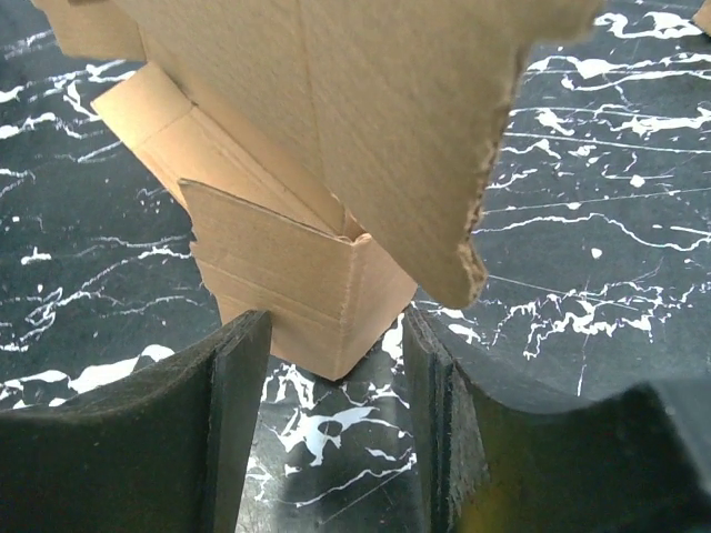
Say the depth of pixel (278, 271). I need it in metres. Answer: About 0.125 m.
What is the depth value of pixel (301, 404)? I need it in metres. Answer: About 0.186 m.
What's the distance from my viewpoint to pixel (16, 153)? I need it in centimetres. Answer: About 26.1 cm.
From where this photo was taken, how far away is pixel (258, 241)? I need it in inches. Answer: About 4.6 in.
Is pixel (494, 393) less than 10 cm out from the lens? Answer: Yes.
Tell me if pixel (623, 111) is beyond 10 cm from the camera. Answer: Yes.
